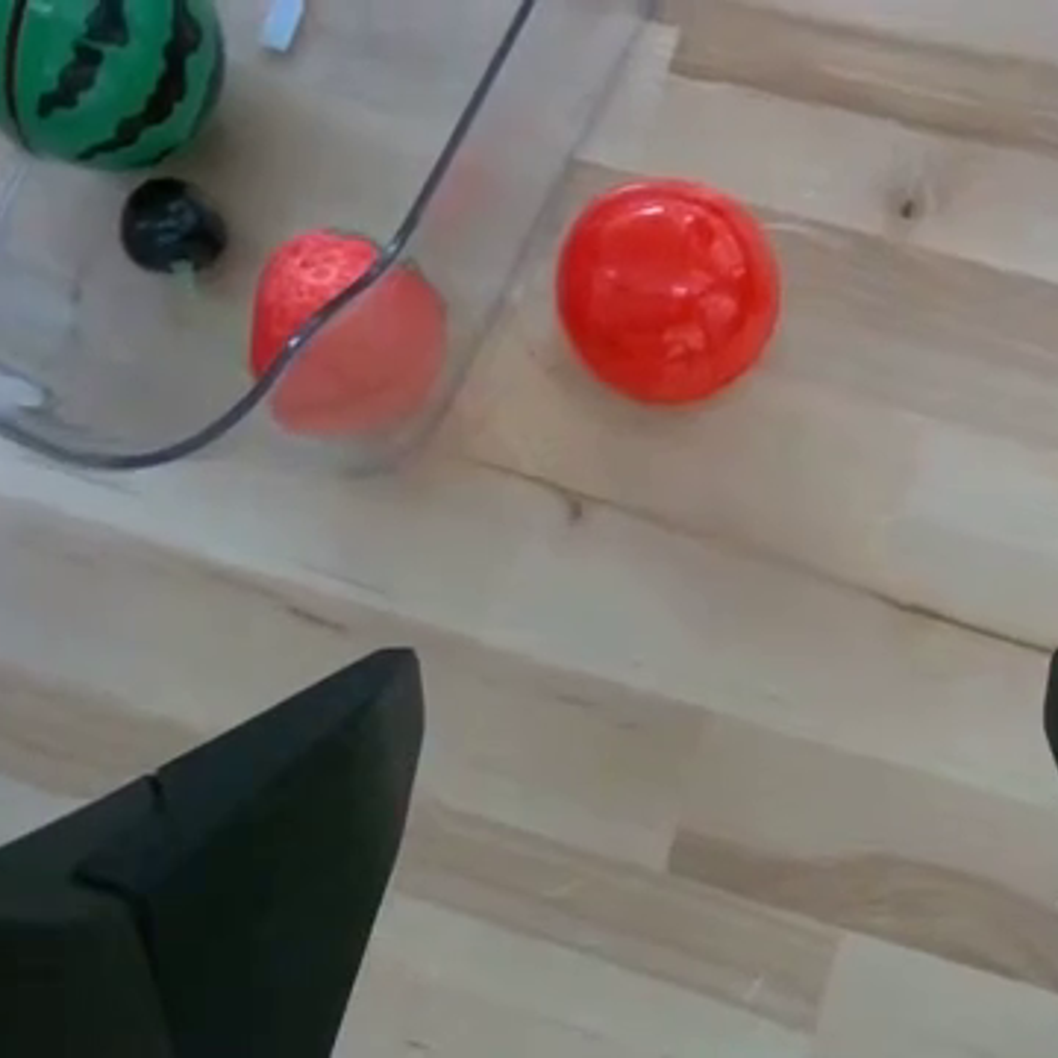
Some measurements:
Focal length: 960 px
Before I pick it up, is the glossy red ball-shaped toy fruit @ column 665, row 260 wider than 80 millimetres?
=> no
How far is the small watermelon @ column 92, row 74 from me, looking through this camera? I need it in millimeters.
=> about 216 millimetres
